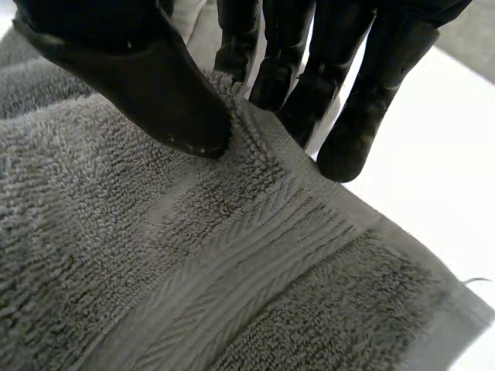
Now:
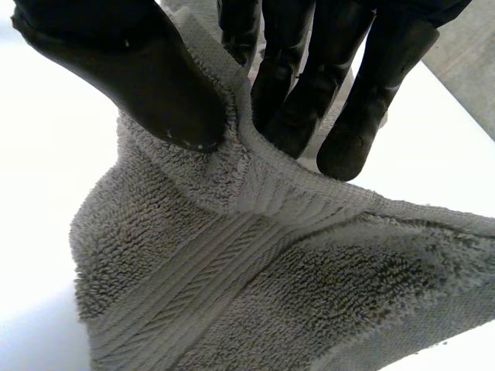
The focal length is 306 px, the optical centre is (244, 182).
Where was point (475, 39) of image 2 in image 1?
out of view
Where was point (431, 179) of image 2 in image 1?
[411, 132]
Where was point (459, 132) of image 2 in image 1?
[431, 69]
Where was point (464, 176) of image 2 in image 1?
[448, 117]
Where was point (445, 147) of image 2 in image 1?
[419, 90]
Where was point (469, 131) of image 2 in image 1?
[441, 65]
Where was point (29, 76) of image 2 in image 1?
out of view
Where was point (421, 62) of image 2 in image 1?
hidden
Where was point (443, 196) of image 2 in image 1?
[430, 148]
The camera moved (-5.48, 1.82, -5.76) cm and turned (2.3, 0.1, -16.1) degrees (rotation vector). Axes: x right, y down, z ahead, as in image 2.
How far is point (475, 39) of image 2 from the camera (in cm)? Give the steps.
Same point in image 1: out of view, so can't triangulate
Depth by eye ~ 59.4 cm
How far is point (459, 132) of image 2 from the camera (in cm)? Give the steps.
Same point in image 1: (431, 69)
Lens distortion: small
Corrected for the turn = (431, 69) rotated by (-2.3, -0.1, 16.1) degrees = (450, 138)
Shift in x = 450 - 459 = -9 px, too small to triangulate
Depth by eye ~ 55.8 cm
